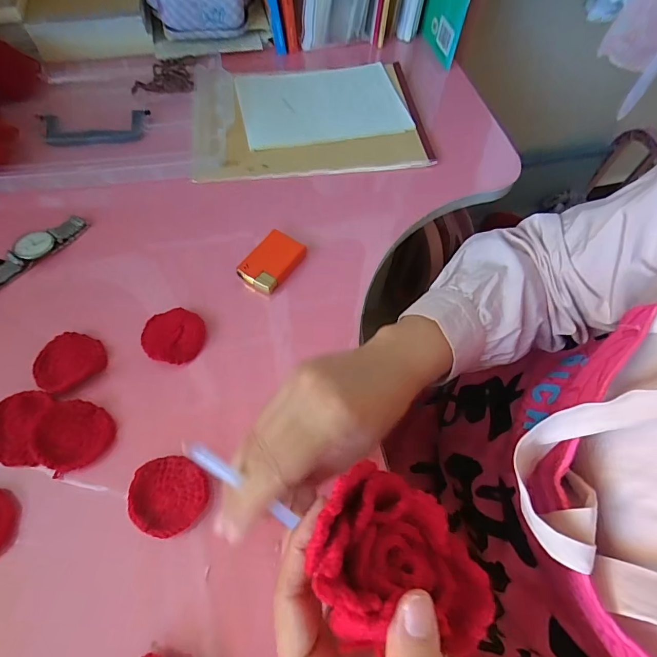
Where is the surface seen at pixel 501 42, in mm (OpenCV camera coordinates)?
(334, -552, 784)

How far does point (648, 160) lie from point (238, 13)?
1.178m

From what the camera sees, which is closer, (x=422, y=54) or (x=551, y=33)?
(x=422, y=54)

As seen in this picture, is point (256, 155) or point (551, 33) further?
point (551, 33)

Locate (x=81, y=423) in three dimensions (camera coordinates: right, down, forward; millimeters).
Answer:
(-175, 67, 288)

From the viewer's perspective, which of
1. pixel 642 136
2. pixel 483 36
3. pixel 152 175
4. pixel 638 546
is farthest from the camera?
pixel 642 136

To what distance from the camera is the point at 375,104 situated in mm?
491

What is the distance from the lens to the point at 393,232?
2.677 ft

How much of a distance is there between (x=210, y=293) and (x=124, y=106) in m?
0.461

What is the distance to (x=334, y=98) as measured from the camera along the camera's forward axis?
19.30 inches

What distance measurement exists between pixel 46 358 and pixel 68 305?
21.19 inches

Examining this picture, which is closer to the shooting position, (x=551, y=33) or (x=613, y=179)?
(x=551, y=33)

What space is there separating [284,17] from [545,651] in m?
0.736

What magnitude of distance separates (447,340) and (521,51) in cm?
86.1

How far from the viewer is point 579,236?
0.290m

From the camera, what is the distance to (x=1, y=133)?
0.397m

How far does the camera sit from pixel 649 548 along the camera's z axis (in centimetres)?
19.6

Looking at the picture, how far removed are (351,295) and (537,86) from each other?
25.76 inches

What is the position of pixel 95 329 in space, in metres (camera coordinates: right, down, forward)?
(-0.469, 0.003, 0.817)

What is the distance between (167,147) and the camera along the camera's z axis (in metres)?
0.424

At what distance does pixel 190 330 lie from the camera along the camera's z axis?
327 millimetres

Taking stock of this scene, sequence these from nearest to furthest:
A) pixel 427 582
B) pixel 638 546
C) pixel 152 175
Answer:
1. pixel 427 582
2. pixel 638 546
3. pixel 152 175

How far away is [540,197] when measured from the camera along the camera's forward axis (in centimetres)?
124.5
